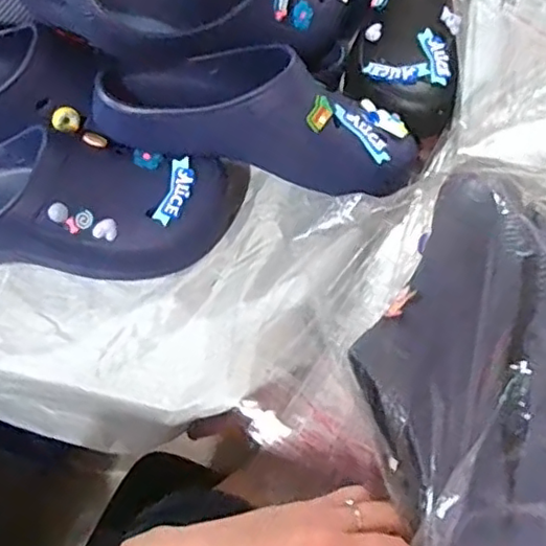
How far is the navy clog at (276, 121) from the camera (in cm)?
57.0
